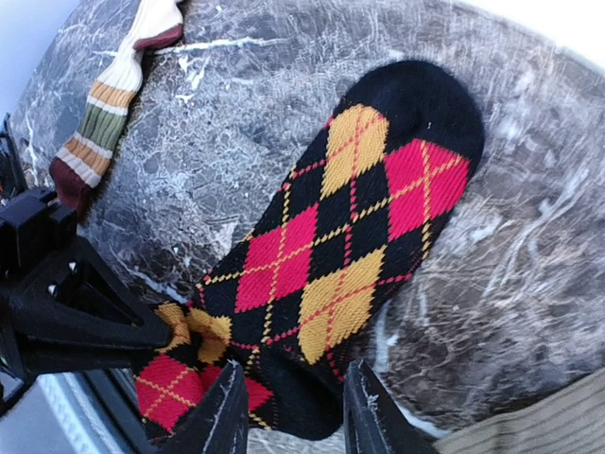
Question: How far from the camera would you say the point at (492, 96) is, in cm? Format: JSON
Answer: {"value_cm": 12.7}

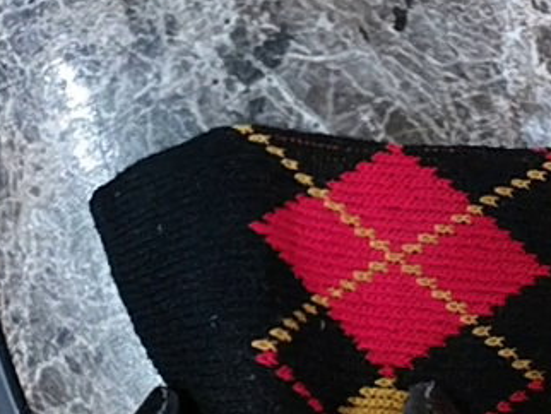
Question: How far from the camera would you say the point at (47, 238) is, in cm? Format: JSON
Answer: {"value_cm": 11.0}

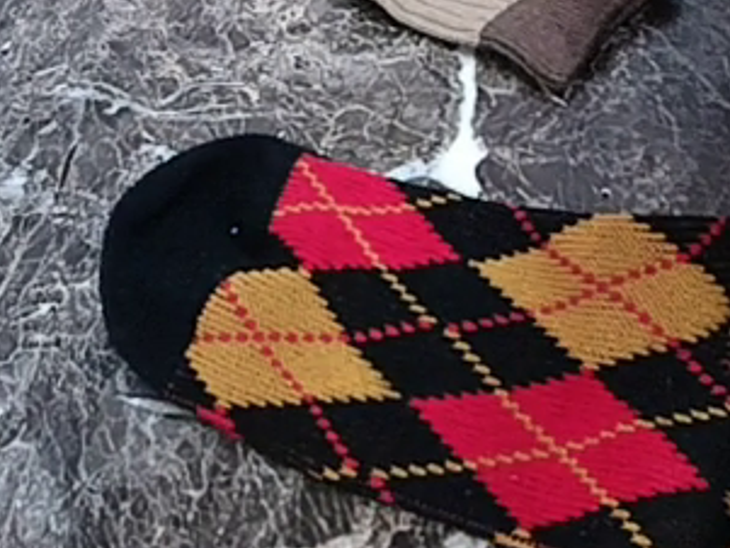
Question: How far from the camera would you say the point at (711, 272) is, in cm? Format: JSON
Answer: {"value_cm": 16.9}

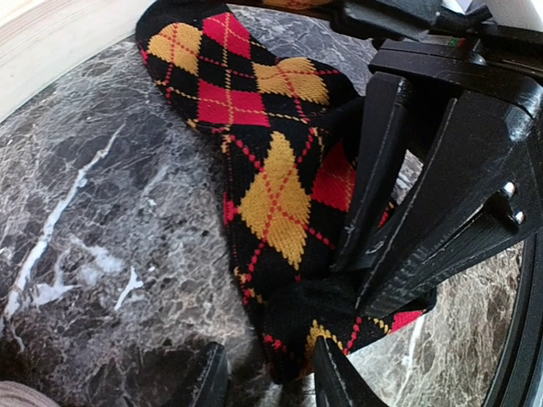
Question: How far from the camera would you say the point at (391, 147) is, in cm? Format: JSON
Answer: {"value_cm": 8.9}

